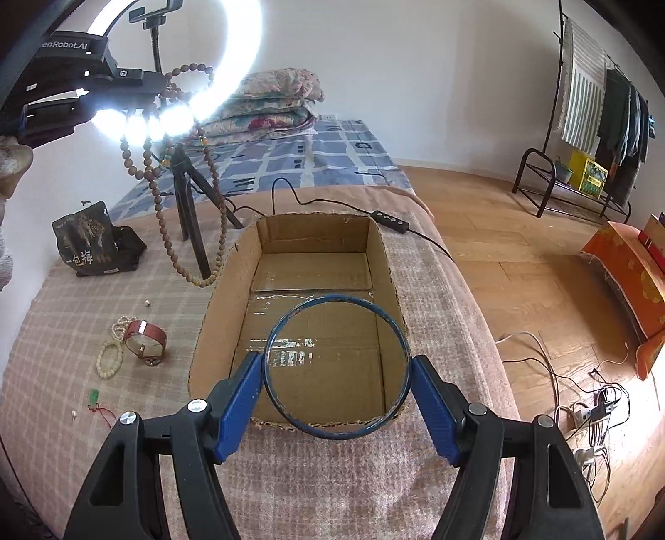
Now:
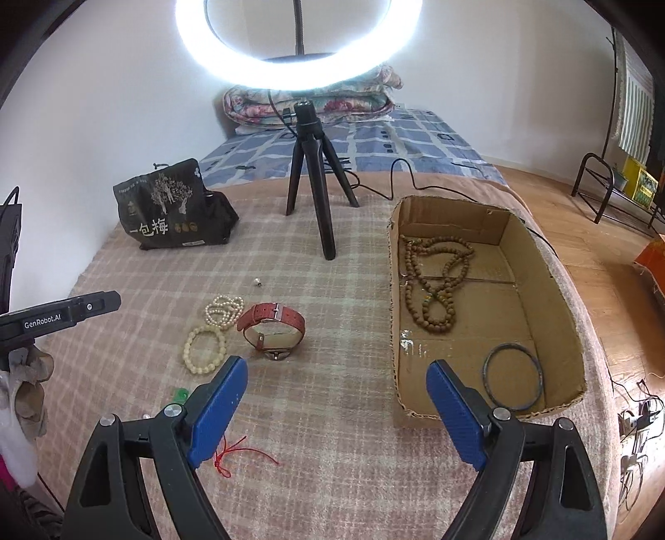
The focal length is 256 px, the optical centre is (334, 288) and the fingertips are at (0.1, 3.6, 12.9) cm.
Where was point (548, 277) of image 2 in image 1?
[389, 282]
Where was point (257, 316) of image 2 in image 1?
[129, 331]
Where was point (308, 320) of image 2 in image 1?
[176, 333]
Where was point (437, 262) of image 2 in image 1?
[291, 276]
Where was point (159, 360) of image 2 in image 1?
[82, 369]
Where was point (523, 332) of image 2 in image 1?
[370, 338]
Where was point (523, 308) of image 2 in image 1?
[375, 314]
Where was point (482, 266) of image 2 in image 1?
[336, 276]
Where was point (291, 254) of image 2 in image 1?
[176, 277]
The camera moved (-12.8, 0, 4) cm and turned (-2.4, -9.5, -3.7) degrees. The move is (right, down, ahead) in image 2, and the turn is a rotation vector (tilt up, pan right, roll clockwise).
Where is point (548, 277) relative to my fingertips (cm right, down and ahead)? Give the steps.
Same point in image 1: (389, 282)
Lens distortion: too large to triangulate
Depth by eye ≈ 19.7 cm
Right of the camera ≈ 22.2 cm
Down from the camera ≈ -1.1 cm
Offset = (right, down, depth) − fingertips = (22.2, -1.1, 19.7) − (0.1, 3.6, 12.9) = (22.1, -4.7, 6.8) cm
Between the fingers? no
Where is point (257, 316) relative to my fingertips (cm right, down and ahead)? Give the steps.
Same point in image 1: (129, 331)
Lens distortion: too large to triangulate
Depth by eye ≈ 21.3 cm
Right of the camera ≈ -6.6 cm
Down from the camera ≈ 2.4 cm
Offset = (right, down, depth) − fingertips = (-6.6, 2.4, 21.3) − (0.1, 3.6, 12.9) = (-6.7, -1.2, 8.4) cm
Between the fingers? no
